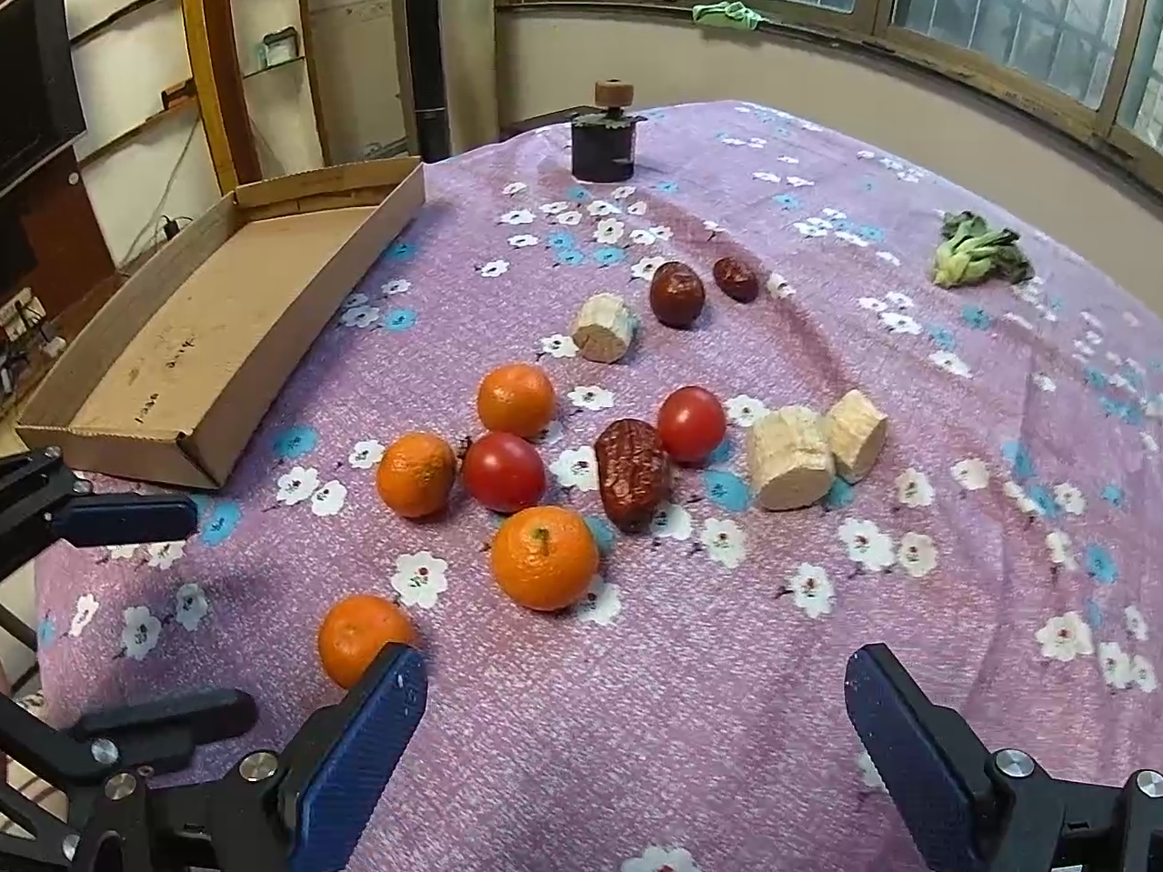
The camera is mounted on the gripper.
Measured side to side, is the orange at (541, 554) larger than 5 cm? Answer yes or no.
no

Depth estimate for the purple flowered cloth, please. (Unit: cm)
14.8 cm

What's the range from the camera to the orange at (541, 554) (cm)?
17.6 cm

